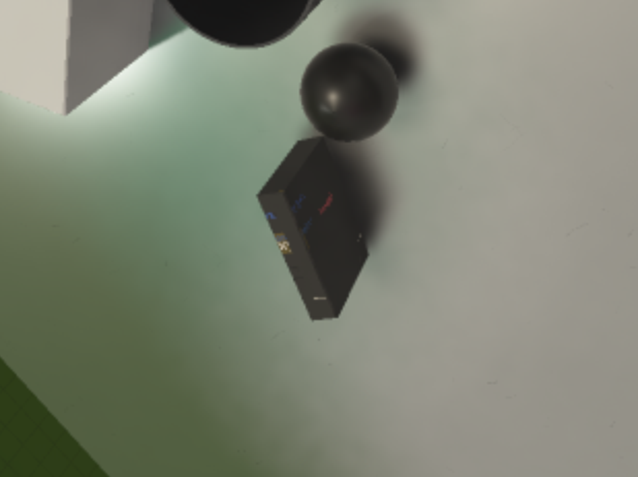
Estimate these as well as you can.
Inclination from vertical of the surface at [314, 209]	0 deg
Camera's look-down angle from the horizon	51 deg
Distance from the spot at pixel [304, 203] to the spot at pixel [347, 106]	5.5 centimeters
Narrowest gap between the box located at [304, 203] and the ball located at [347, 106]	1.8 centimeters
